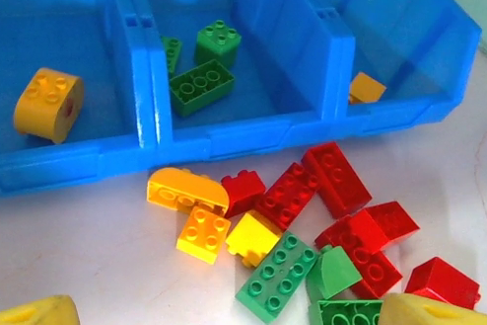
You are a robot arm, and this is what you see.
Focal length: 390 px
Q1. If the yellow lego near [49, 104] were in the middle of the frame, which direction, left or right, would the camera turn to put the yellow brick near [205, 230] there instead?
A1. Right.

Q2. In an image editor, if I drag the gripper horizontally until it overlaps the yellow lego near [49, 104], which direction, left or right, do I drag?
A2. Left.

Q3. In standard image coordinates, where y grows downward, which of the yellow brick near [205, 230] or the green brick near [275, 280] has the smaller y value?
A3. The yellow brick.

